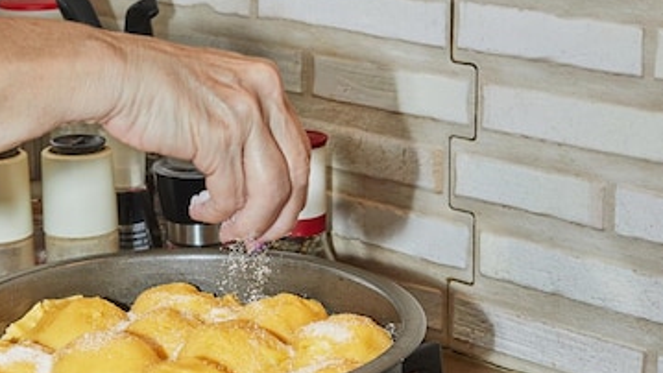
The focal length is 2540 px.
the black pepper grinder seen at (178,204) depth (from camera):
5.4 feet
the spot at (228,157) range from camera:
4.6 feet
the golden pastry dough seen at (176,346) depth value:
4.7 feet
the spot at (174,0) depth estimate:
6.1 feet
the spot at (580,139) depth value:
5.1 feet
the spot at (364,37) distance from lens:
5.5 feet
